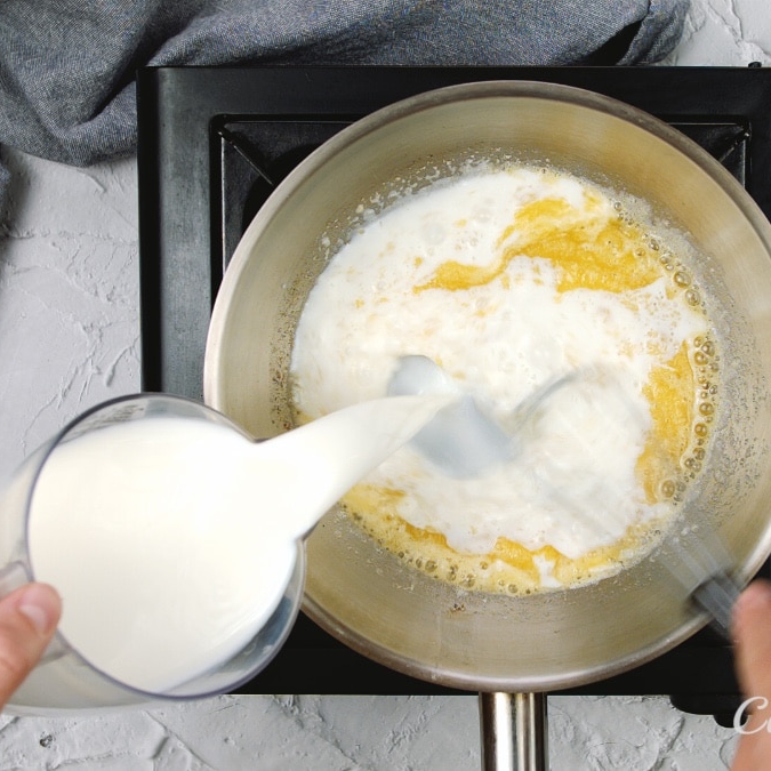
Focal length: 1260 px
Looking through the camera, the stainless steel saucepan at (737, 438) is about 53.2 cm away.
